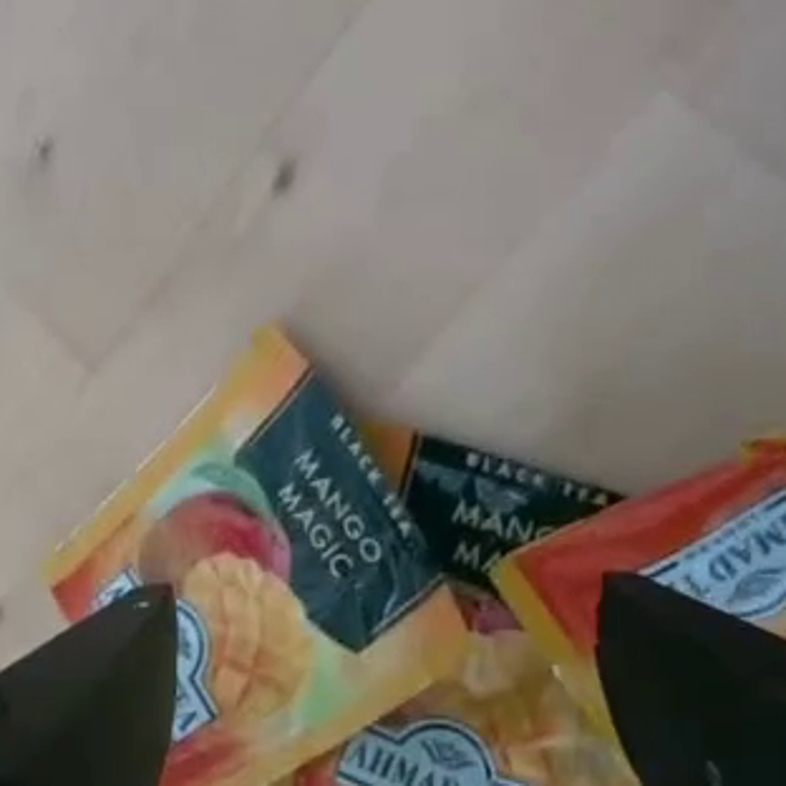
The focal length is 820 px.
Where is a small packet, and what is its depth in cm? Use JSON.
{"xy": [255, 520], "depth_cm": 14.5}
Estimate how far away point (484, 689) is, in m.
0.131
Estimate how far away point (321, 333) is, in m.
0.146
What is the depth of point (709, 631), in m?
0.085
